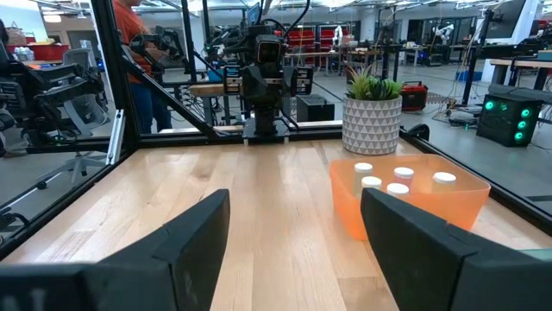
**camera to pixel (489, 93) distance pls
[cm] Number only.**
341.4

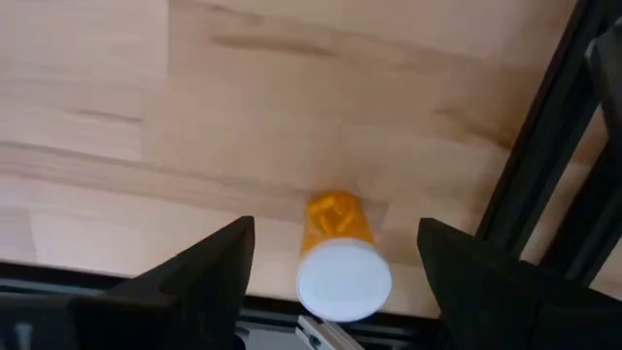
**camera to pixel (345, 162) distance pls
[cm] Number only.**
20.0

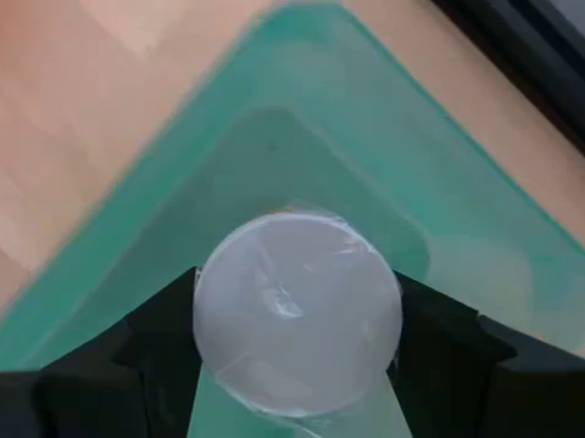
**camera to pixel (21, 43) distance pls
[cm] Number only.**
14.4

